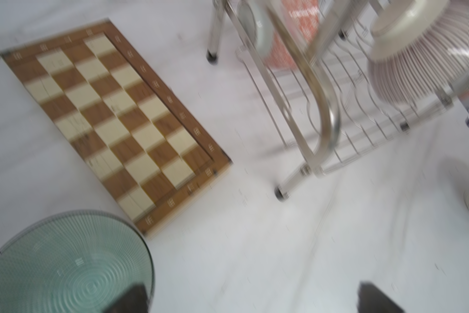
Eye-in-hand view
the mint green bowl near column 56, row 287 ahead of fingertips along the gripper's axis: 69 millimeters
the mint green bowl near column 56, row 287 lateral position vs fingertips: 170 millimeters to the left
